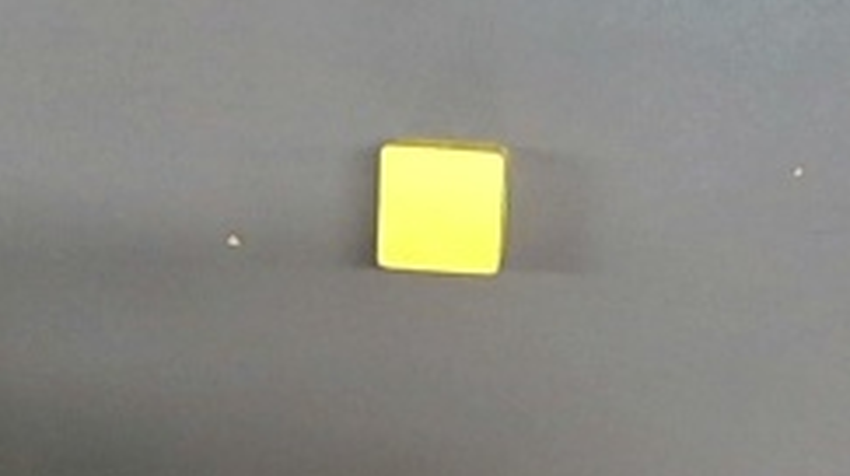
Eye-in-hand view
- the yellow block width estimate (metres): 0.05
